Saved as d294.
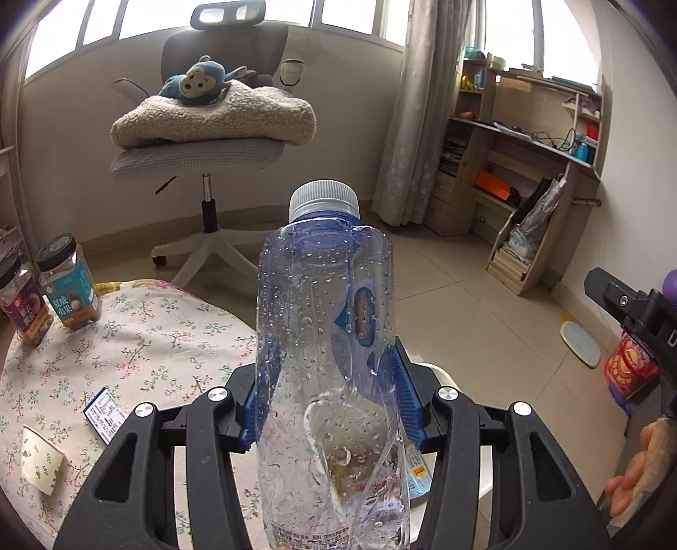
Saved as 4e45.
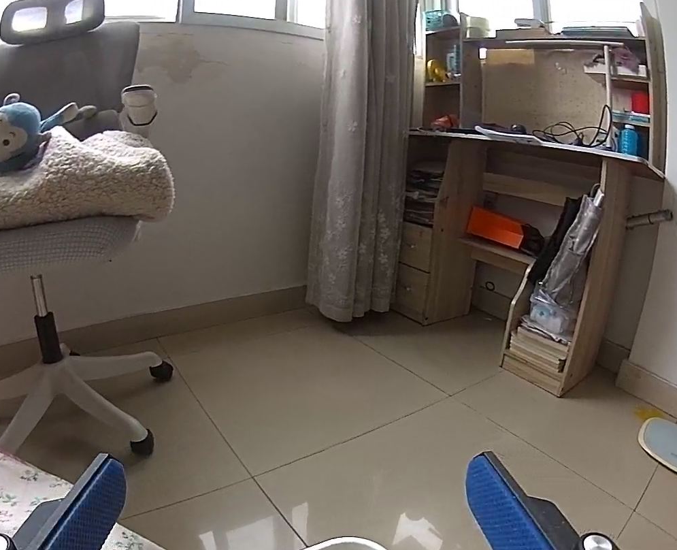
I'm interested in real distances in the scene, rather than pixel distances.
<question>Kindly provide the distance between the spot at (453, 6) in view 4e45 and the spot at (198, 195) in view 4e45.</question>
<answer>Straight line: 153.3 cm.</answer>
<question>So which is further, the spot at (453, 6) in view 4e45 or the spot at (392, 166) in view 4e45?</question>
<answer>The spot at (453, 6) in view 4e45.</answer>
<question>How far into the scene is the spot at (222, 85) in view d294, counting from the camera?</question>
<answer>The camera is 48.5 cm from the spot at (222, 85) in view d294.</answer>
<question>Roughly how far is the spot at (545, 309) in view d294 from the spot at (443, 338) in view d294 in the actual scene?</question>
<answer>Somewhere around 69.3 cm.</answer>
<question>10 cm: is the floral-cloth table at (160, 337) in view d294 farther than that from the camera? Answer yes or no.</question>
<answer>Yes.</answer>
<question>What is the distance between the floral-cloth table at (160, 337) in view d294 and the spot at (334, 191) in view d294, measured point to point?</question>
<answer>The distance is about 37.1 cm.</answer>
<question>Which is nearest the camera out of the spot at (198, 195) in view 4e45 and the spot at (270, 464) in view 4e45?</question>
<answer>Pretty sure it's the spot at (270, 464) in view 4e45.</answer>
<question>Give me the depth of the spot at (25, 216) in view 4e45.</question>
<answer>Roughly 51.0 cm.</answer>
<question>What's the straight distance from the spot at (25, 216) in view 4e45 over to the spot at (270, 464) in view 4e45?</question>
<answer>Roughly 65.5 cm in a straight line.</answer>
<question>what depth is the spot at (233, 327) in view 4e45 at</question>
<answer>The depth is 140.7 cm.</answer>
